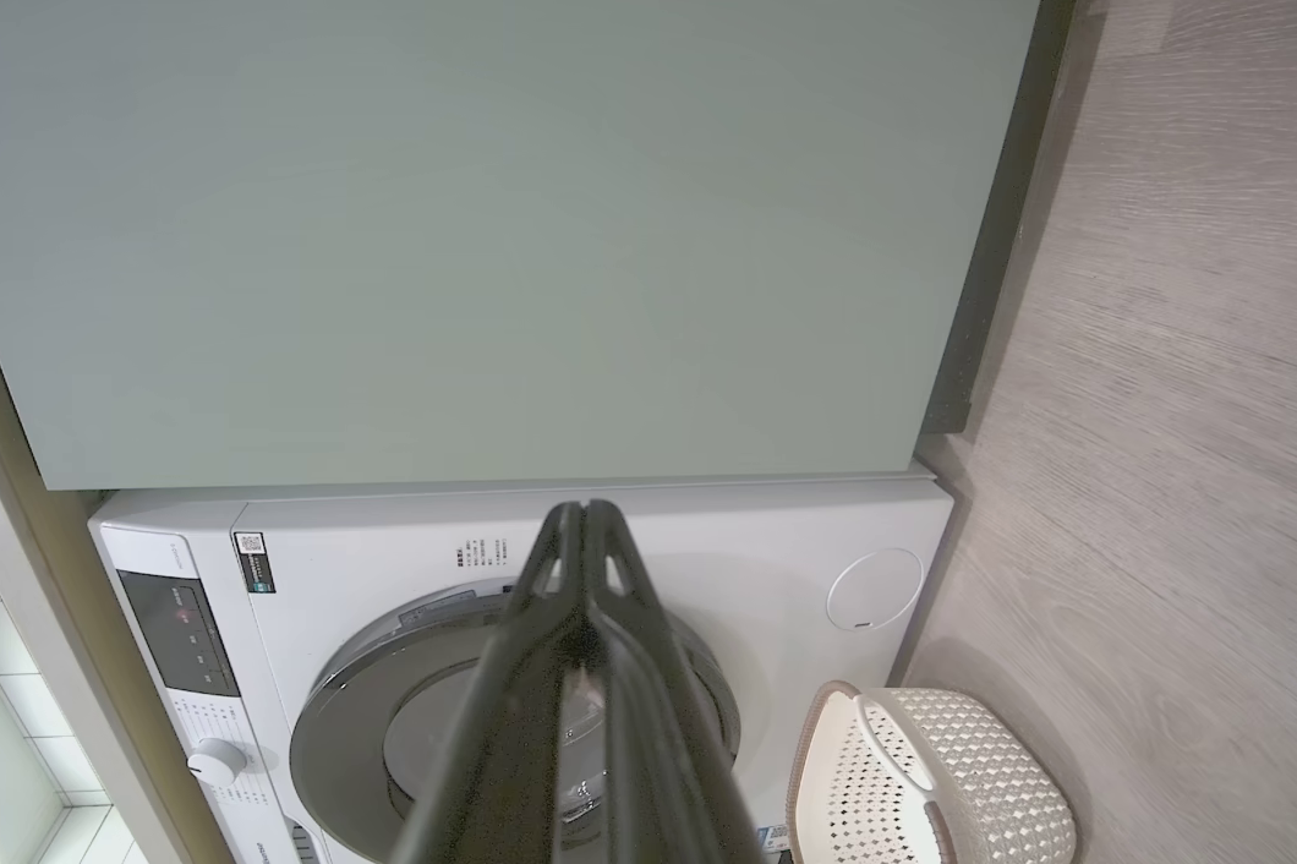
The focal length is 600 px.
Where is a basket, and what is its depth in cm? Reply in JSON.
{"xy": [920, 788], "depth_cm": 50.0}
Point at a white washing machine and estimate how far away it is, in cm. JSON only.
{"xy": [312, 596], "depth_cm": 57.4}
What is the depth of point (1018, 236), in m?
0.57
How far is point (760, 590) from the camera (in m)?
0.65
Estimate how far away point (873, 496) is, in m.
0.63
